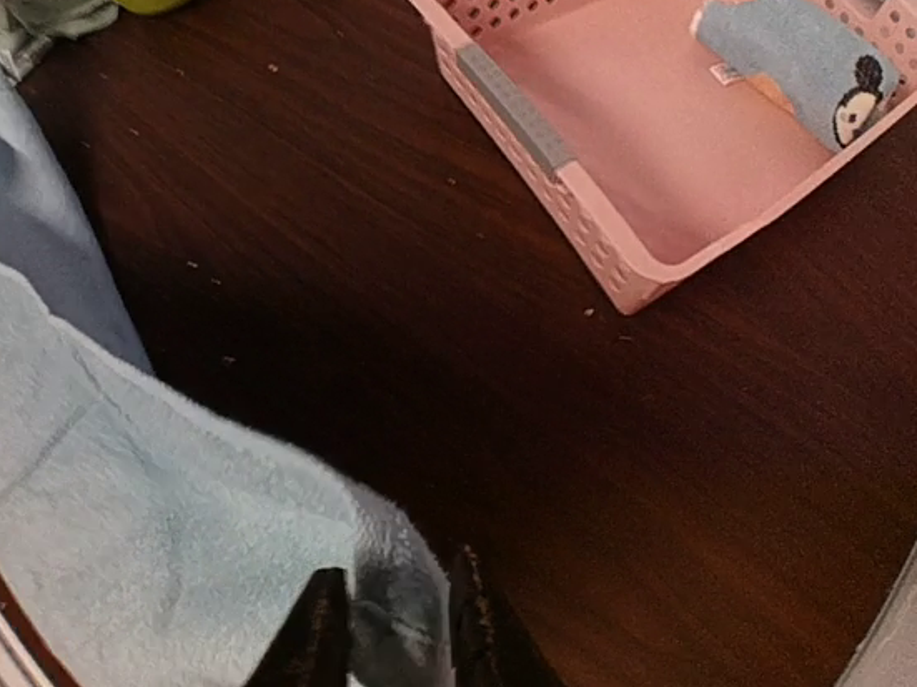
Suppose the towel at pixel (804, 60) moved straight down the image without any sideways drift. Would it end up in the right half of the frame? Yes.
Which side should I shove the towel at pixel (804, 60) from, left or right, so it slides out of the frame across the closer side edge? Left.
